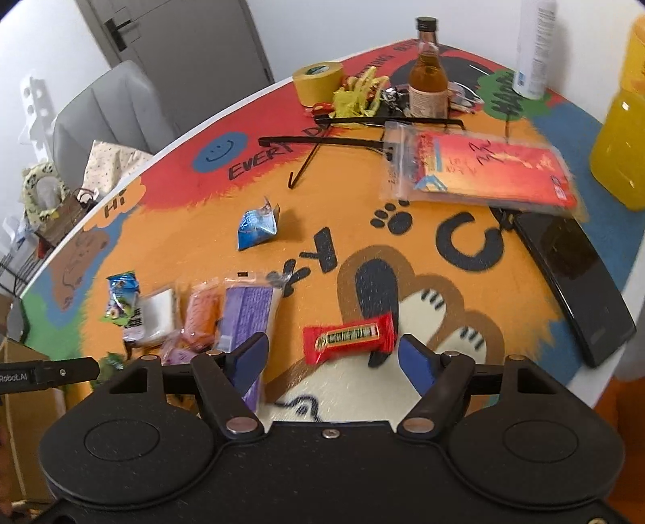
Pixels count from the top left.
**Distance from camera: which is greater, point (236, 208) or point (465, 322)? Answer in a sentence.**
Of the pair point (236, 208) and point (465, 322), the one farther out is point (236, 208).

**Depth of point (141, 130) from the viewer in m? Answer in a sentence.**
The camera's distance to point (141, 130) comes out to 0.801 metres.

**How far back from the lens is point (190, 466) in m? Answer in a sentence.**
Point (190, 466) appears at a camera distance of 0.041 metres.

**Determine whether point (220, 32) or point (134, 180) is closer to the camera. Answer in a sentence.**
Of point (220, 32) and point (134, 180), the camera is closer to point (134, 180).

**How far does the camera sit from point (149, 127) in m? Answer in a sentence.**
The distance between the lens and point (149, 127) is 0.786 metres.

